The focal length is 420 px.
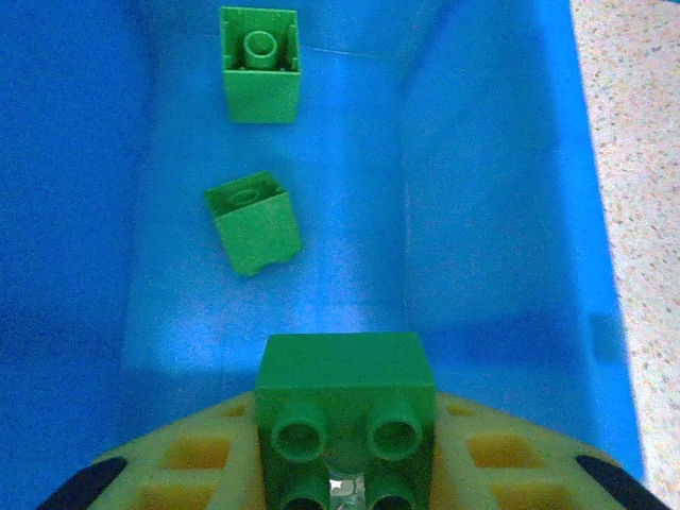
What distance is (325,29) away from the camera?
20.9 centimetres

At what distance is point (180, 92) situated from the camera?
202 millimetres

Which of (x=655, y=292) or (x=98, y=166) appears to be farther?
(x=655, y=292)

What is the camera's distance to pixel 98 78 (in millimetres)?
141

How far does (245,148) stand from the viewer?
0.663 feet

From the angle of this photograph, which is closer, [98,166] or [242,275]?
[98,166]

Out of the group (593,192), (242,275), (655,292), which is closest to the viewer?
(593,192)

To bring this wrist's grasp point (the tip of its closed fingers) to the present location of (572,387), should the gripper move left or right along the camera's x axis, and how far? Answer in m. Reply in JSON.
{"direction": "right", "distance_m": 0.051}

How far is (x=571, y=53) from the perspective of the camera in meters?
0.11

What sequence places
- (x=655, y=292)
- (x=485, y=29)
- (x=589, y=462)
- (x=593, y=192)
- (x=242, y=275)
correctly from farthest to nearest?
(x=655, y=292) → (x=242, y=275) → (x=485, y=29) → (x=593, y=192) → (x=589, y=462)

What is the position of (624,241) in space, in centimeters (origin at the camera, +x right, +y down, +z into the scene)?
(16.1, -1.0, 23.5)

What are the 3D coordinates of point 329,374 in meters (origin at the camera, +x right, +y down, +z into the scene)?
(-0.002, 0.021, 0.075)

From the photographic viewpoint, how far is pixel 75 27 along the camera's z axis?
0.13 meters

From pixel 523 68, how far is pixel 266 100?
11.2 centimetres

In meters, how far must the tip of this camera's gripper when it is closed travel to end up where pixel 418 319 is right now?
0.09

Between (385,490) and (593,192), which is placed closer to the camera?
(385,490)

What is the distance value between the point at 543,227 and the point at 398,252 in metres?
0.10

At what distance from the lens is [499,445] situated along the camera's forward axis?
7.1 cm

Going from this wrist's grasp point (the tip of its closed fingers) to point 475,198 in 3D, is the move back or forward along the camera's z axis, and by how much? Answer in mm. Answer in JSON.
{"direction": "forward", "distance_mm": 46}

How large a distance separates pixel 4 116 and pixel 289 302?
0.12 metres

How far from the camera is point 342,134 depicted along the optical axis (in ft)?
0.70

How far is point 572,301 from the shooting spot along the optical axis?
0.311 ft

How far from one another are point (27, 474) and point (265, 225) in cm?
10.7

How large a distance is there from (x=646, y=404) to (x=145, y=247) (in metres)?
0.26

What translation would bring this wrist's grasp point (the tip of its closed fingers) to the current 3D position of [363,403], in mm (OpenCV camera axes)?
(2, -10, -21)

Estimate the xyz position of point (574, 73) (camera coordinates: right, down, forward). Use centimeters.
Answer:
(6.1, -4.9, 10.8)
